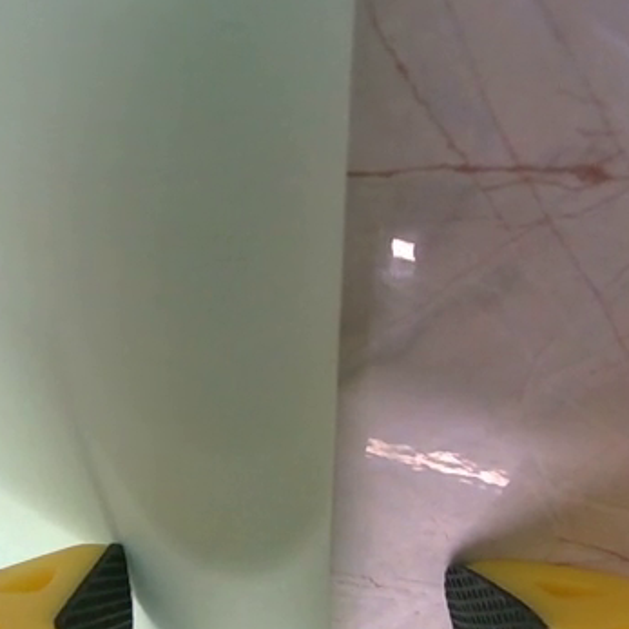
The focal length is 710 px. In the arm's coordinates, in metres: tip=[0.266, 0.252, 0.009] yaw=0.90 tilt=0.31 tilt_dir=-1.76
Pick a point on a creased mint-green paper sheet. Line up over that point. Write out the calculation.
Creased mint-green paper sheet: pixel (35, 109)
Where the gripper would land: (304, 570)
Offset right in the picture ≈ -0.025 m
Offset up in the picture ≈ 0.061 m
Picture right, in the arm's axes = (cos(yaw), sin(yaw)) = (cos(0.90), sin(0.90)) = (0.622, 0.783)
Picture up, in the arm's axes = (-sin(yaw), cos(yaw)) = (-0.783, 0.622)
Move = offset right × picture right + offset up × picture up = -0.025 × (0.622, 0.783) + 0.061 × (-0.783, 0.622) = (-0.063, 0.018) m
New position = tip + move = (0.266, 0.252) + (-0.063, 0.018) = (0.203, 0.270) m
Length of the move = √((-0.063)² + 0.018²) = 0.066 m
Lined up to begin with (within 0.02 m)? 0.066 ≥ 0.02, so no
